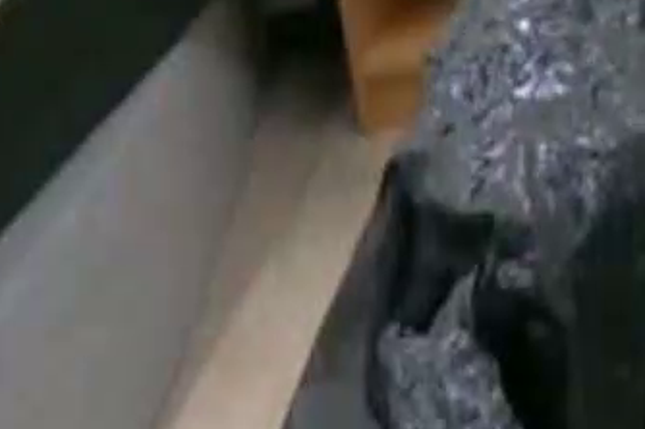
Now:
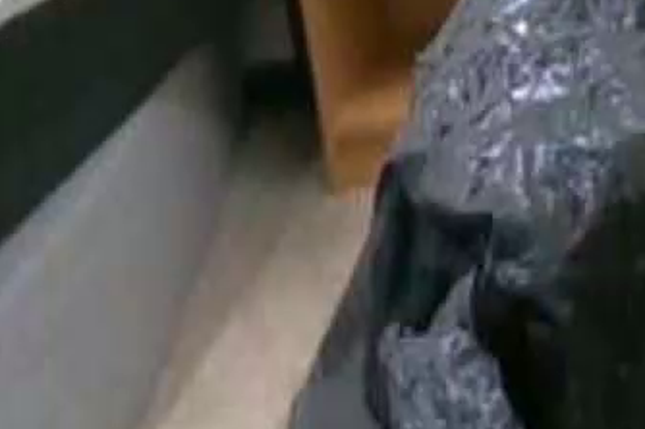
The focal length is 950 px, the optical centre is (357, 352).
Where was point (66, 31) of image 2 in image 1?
out of view
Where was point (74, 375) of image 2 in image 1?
[114, 328]
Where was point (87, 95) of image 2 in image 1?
[118, 40]
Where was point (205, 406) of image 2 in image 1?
[245, 356]
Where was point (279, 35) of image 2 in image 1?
out of view
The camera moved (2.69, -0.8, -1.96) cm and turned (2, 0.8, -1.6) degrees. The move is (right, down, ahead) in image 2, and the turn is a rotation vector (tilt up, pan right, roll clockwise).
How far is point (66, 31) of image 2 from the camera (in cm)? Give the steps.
Same point in image 1: out of view, so can't triangulate
Depth ≈ 79.9 cm
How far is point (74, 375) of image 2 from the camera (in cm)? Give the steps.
Same point in image 1: (114, 328)
Lens distortion: small
Corrected for the turn = (114, 328) rotated by (-2, -0.8, 1.6) degrees = (100, 354)
Shift in x = 100 - 74 = 26 px
Pixels from centre = 100 - 357 = -257 px
Depth = (focal length · move right - pixels from centre · move ahead) / shift = (950 · 2.69 - (-257) · (-1.96)) / 26 = (2555.5 - 503.72) / 26 = 2051.78 / 26 = 78.9 cm
